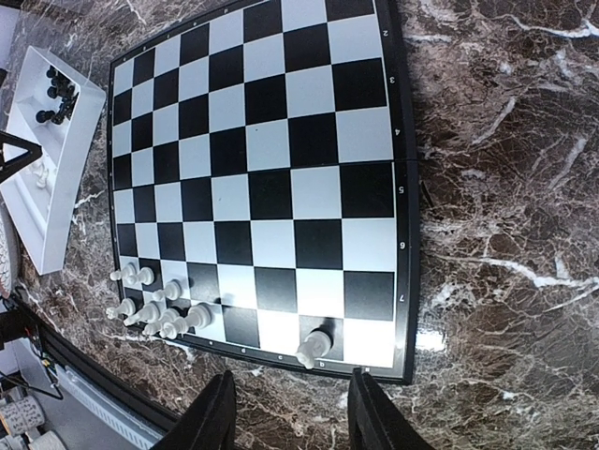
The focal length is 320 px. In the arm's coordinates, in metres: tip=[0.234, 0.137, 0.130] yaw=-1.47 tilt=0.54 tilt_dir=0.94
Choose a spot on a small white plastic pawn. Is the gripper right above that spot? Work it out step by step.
Small white plastic pawn: pixel (148, 314)
Spot straight below the gripper: (362, 295)
Error right in the picture ≈ -0.182 m
Error up in the picture ≈ -0.042 m
Picture right, in the arm's axes = (cos(yaw), sin(yaw)) = (cos(-1.47), sin(-1.47)) = (0.101, -0.995)
Picture up, in the arm's axes = (-sin(yaw), cos(yaw)) = (0.995, 0.101)
Move = error right × picture right + error up × picture up = -0.182 × (0.101, -0.995) + (-0.042) × (0.995, 0.101) = (-0.060, 0.177) m
New position = tip + move = (0.234, 0.137) + (-0.060, 0.177) = (0.174, 0.314) m
Distance to move = √((-0.060)² + 0.177²) = 0.187 m
Lined up (within 0.02 m)? 0.187 ≥ 0.02, so no
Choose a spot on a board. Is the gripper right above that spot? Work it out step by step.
Board: pixel (263, 171)
Spot straight below the gripper: (362, 295)
Error right in the picture ≈ -0.066 m
Error up in the picture ≈ 0.076 m
Picture right, in the arm's axes = (cos(yaw), sin(yaw)) = (cos(-1.47), sin(-1.47)) = (0.101, -0.995)
Picture up, in the arm's axes = (-sin(yaw), cos(yaw)) = (0.995, 0.101)
Move = error right × picture right + error up × picture up = -0.066 × (0.101, -0.995) + 0.076 × (0.995, 0.101) = (0.069, 0.073) m
New position = tip + move = (0.234, 0.137) + (0.069, 0.073) = (0.303, 0.210) m
Distance to move = √(0.069² + 0.073²) = 0.100 m
Lined up (within 0.02 m)? 0.100 ≥ 0.02, so no
